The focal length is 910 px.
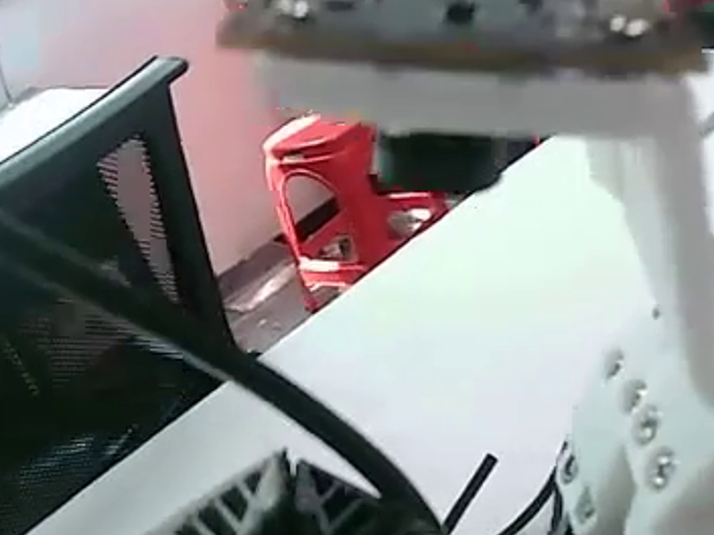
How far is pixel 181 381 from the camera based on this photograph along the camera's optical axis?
756 mm

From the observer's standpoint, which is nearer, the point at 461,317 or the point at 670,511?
the point at 670,511

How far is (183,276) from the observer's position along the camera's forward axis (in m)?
0.702

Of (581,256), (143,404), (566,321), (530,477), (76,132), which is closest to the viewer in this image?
(530,477)

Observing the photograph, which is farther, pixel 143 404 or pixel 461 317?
pixel 143 404

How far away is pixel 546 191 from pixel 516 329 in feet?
0.581

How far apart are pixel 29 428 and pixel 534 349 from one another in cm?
39.1

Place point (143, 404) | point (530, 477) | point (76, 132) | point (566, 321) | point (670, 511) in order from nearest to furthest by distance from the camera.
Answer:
point (670, 511), point (530, 477), point (566, 321), point (76, 132), point (143, 404)

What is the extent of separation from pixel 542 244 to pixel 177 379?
1.072 ft

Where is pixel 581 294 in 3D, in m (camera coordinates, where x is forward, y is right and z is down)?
(0.532, 0.130, 0.016)

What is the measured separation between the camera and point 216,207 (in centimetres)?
259.8

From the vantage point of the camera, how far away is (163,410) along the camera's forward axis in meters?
0.749

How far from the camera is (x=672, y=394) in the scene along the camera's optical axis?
4.79 inches

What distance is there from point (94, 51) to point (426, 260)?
6.255 feet

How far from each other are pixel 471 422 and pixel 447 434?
14mm

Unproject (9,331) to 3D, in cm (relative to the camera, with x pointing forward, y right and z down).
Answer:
(65.1, -24.8, 4.6)

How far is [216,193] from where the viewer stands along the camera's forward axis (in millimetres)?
2594

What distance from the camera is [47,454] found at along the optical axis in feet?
2.255

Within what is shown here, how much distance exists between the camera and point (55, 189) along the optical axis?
2.094 feet

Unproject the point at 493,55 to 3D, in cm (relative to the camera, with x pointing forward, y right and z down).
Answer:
(8.8, 1.3, -2.0)

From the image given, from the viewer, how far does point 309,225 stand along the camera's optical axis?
2324 millimetres

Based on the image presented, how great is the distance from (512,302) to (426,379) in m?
0.078

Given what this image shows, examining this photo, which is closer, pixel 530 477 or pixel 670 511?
pixel 670 511
